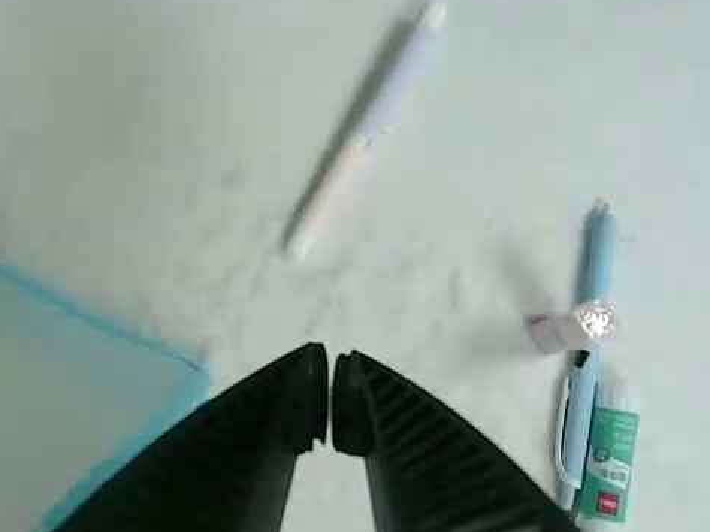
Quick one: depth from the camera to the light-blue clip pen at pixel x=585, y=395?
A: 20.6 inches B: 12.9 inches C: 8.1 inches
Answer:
B: 12.9 inches
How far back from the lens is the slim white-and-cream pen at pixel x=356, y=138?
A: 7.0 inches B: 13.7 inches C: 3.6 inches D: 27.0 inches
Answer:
B: 13.7 inches
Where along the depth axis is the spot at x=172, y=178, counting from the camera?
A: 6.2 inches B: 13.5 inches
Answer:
B: 13.5 inches
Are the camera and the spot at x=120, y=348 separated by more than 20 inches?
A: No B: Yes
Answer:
A: No
